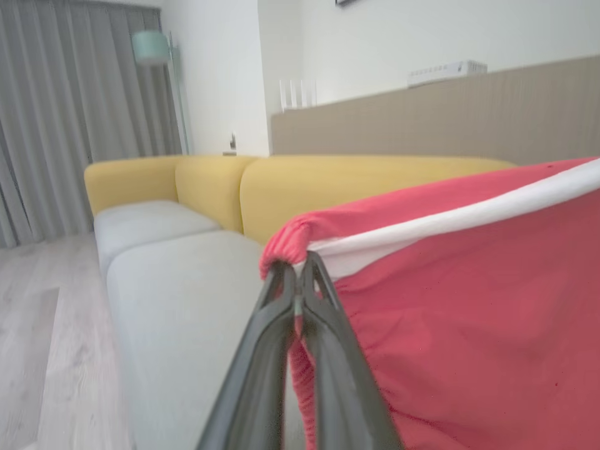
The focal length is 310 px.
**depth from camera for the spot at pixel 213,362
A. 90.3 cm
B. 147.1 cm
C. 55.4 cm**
C. 55.4 cm

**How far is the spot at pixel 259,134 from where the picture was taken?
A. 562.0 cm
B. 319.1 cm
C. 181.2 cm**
C. 181.2 cm

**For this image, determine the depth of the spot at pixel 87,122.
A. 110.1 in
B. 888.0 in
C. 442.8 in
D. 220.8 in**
A. 110.1 in

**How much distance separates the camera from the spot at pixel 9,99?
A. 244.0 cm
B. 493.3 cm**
A. 244.0 cm

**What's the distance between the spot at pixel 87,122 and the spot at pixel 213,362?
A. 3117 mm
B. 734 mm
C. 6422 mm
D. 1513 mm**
A. 3117 mm

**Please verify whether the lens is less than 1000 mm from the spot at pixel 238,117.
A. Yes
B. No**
B. No

